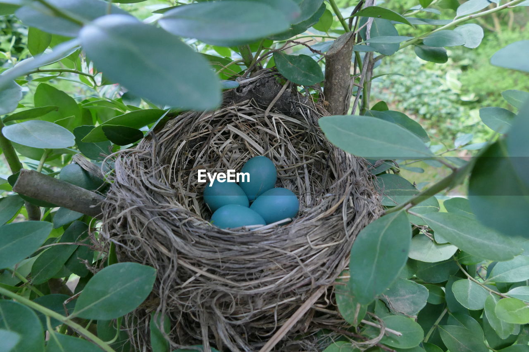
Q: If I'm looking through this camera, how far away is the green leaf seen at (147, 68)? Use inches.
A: Along the camera's viewing axis, the green leaf seen at (147, 68) is 4.5 inches out.
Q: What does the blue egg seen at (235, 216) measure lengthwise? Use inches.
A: The overall length of the blue egg seen at (235, 216) works out to 1.3 inches.
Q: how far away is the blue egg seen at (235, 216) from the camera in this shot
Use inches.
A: Seen from the camera, the blue egg seen at (235, 216) lies at a depth of 10.8 inches.
